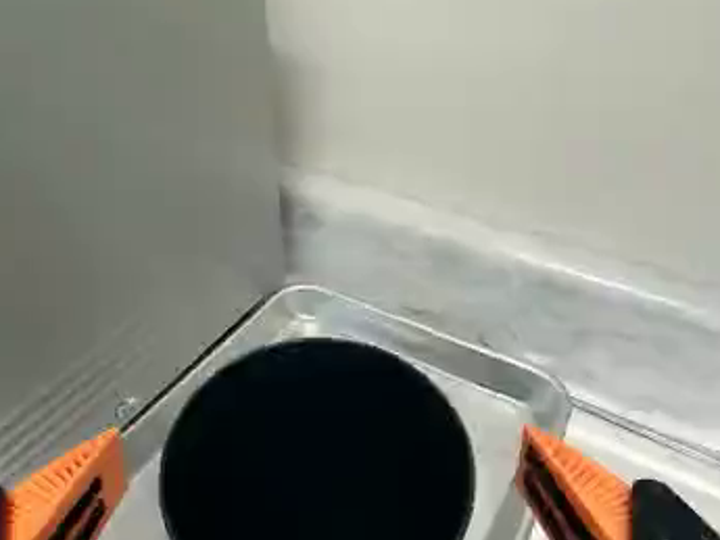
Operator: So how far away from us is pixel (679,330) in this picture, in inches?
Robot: 12.9 in
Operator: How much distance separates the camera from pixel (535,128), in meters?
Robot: 0.335 m
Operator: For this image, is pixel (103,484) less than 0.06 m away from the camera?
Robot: No
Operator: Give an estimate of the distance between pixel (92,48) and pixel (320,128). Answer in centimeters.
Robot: 21.4 cm
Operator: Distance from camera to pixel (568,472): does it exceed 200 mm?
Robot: No
